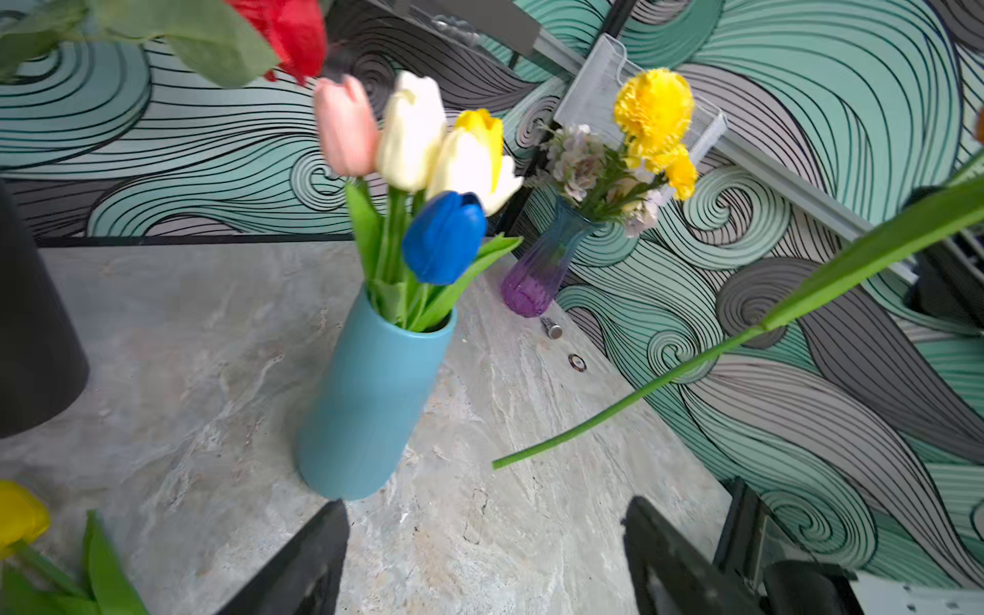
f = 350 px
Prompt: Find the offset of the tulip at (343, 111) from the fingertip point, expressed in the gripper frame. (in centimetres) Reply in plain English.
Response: 7.2 cm left, 9.5 cm up and 13.7 cm forward to reach the tulip at (343, 111).

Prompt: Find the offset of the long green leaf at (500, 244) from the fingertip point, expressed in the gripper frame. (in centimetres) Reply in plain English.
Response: 1.0 cm right, 2.0 cm up and 17.0 cm forward to reach the long green leaf at (500, 244).

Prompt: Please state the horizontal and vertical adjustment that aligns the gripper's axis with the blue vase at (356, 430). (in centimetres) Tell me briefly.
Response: Shift 10.4 cm left and 11.7 cm down.

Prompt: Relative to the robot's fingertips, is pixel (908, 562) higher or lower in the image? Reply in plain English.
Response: In the image, pixel (908, 562) appears lower than the robot's fingertips.

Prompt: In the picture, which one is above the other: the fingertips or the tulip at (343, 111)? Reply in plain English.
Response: In the picture, the tulip at (343, 111) is above the fingertips.

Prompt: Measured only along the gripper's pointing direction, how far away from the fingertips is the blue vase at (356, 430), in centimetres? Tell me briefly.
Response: Looks like 14.7 cm.

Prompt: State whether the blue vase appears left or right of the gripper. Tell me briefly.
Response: Left for the blue vase.

